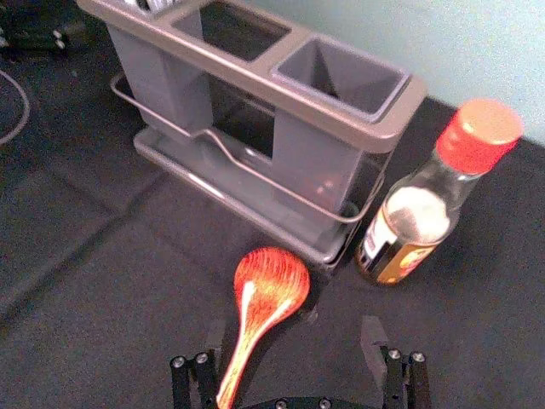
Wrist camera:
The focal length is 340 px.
The bottle at (419,212) lies at roughly twenty-one centimetres from the camera.
Edge to edge, the bottle at (419,212) spans four centimetres.
